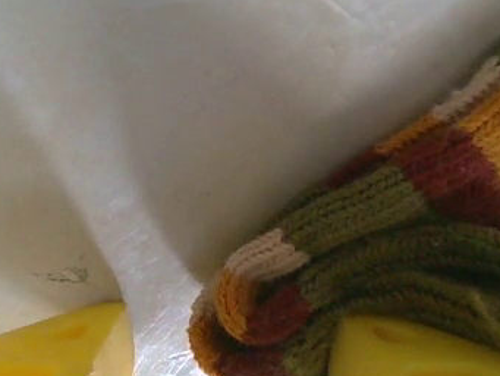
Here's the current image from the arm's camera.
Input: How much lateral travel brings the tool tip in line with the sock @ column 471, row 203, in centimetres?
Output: 3.3 centimetres to the right.
